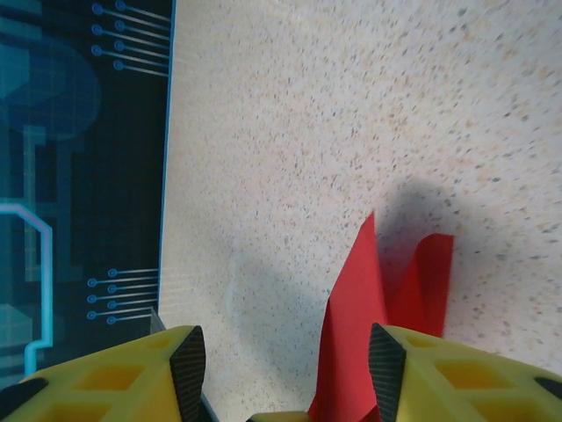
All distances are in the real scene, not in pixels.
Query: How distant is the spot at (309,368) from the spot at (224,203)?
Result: 9.3 inches
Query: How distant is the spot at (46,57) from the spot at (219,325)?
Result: 22.4 inches
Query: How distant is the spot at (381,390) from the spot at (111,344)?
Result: 32.3 inches
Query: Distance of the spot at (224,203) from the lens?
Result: 17.9 inches
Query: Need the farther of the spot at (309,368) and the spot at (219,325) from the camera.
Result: the spot at (219,325)
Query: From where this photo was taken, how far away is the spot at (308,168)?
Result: 12.0 inches
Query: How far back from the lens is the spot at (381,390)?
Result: 3.3 inches
